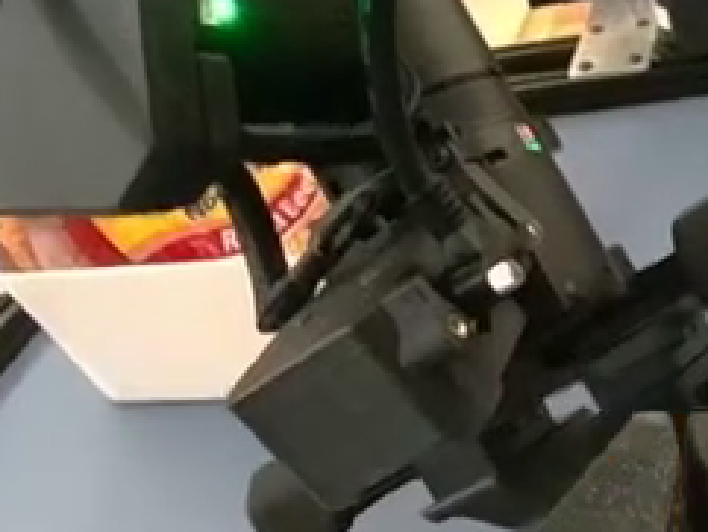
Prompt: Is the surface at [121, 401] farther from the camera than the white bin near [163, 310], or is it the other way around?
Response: surface at [121, 401]

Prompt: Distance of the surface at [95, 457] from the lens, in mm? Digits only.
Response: 460

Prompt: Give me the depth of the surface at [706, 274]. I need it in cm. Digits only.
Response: 18.8

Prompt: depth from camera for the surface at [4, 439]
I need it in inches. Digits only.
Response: 19.6

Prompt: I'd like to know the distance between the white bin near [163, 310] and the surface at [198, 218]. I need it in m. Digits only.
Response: 0.045

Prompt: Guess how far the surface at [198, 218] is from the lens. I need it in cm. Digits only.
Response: 44.2

